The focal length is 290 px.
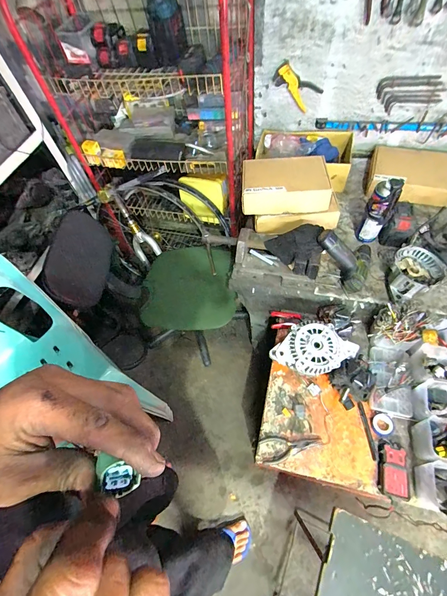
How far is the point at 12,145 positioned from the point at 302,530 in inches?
69.50

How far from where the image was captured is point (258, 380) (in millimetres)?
1335

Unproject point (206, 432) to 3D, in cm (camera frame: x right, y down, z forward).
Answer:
(-7.4, 58.3, 127.8)

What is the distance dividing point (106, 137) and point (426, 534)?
195.8 centimetres

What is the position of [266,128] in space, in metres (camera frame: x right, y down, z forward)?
(0.173, -0.684, 1.188)

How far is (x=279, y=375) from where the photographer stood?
0.85 m

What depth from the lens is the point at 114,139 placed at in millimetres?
1259

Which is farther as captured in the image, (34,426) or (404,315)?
(404,315)

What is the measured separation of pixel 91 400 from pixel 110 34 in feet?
4.36

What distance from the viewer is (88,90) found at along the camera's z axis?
3.425 feet

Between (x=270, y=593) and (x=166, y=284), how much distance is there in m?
1.18

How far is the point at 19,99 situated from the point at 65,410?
140.7 centimetres

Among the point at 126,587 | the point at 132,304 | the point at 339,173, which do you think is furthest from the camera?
the point at 132,304

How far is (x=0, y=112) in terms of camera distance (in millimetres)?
1041

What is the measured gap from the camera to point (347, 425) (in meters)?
0.77

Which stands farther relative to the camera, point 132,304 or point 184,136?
point 132,304

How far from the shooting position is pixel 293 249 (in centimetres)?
89.3

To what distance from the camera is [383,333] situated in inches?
30.79

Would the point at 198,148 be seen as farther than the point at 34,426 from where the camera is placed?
Yes

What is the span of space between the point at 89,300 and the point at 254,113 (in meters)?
1.03

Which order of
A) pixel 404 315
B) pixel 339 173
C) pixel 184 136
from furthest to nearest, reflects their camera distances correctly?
pixel 184 136 > pixel 339 173 > pixel 404 315

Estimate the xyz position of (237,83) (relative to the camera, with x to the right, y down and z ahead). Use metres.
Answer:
(0.051, -0.757, 1.037)

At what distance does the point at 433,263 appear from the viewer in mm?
877
